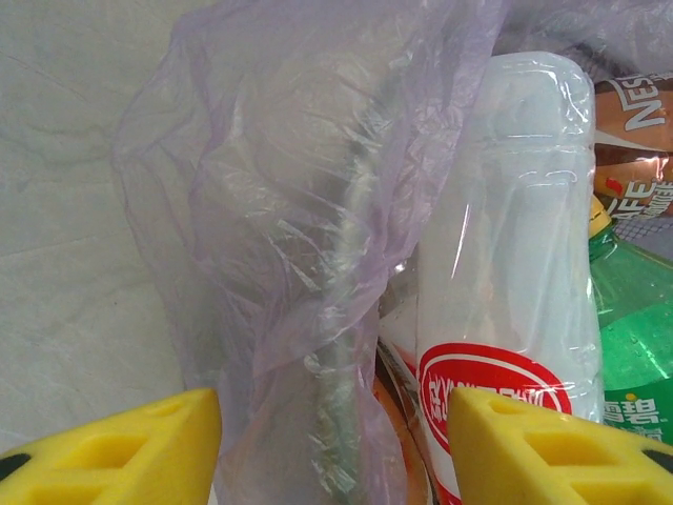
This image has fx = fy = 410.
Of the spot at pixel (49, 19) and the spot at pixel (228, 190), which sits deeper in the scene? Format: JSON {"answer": "spot at pixel (49, 19)"}
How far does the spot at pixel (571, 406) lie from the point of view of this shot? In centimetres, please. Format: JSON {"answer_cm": 11.0}
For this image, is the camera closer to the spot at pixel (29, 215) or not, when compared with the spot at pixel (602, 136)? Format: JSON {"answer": false}
